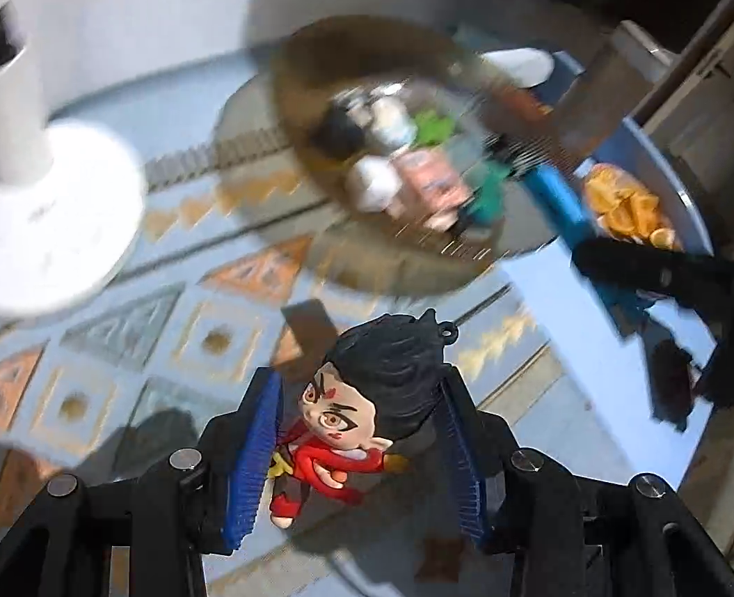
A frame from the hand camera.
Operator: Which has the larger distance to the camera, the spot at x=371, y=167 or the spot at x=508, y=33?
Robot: The spot at x=508, y=33.
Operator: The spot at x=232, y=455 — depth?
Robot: Approx. 8.3 cm.
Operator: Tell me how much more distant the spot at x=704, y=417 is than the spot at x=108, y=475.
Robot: Approx. 19.2 cm.
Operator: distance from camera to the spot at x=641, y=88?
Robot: Approx. 32.8 cm.
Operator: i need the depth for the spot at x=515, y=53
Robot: Approx. 43.6 cm.
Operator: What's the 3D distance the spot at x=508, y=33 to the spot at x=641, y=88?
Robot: Approx. 26.3 cm.
